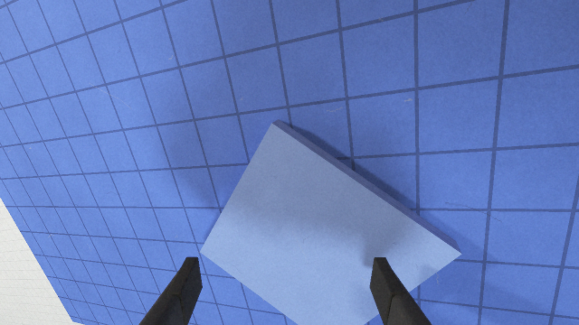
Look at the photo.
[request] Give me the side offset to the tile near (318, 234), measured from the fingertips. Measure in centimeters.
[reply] Right 1.7 centimeters.
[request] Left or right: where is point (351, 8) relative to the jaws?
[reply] Right.
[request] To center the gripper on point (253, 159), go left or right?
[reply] Left.
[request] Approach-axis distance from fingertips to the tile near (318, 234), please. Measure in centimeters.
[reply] 1.9 centimeters.
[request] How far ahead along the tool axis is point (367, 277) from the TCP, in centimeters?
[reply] 1.1 centimeters.
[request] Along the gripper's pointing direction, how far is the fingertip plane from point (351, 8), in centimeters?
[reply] 2.4 centimeters.
